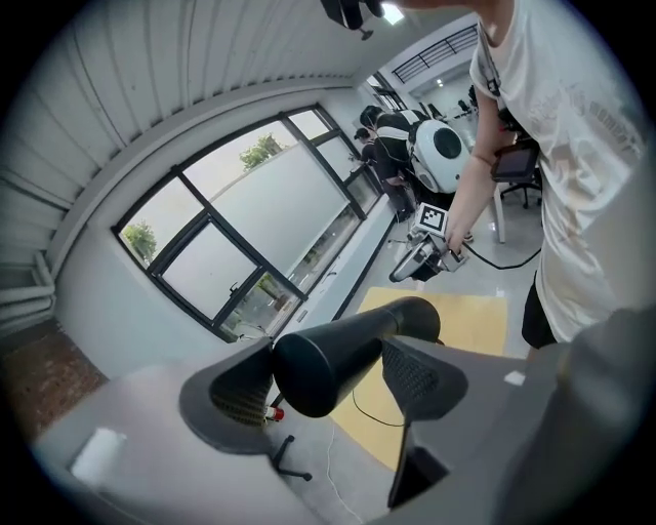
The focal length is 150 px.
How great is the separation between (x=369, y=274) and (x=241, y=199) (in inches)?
73.77

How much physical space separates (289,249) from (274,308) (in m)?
0.743

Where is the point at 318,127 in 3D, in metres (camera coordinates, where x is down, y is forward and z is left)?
(-2.271, 2.106, 0.183)

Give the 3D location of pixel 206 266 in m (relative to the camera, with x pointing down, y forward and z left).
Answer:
(0.027, 1.329, 1.235)

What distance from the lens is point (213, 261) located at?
137.2 centimetres

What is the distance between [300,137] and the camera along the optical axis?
1.859 metres

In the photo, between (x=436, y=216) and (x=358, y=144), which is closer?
(x=436, y=216)

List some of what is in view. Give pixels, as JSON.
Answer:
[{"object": "tall dark-framed windows", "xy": [256, 220]}]

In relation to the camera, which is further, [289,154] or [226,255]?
[289,154]

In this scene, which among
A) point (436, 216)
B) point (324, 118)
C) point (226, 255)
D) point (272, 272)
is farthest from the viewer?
point (324, 118)

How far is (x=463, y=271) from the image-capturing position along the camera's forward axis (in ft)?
4.621

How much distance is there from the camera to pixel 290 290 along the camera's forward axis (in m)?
1.823

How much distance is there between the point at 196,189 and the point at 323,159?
5.650 ft

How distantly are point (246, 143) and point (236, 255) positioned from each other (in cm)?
144.2

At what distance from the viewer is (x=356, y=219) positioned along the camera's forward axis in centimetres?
248.3

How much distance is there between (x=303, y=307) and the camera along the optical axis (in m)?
1.803

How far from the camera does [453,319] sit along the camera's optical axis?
0.436 meters

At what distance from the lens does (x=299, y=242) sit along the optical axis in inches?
75.49
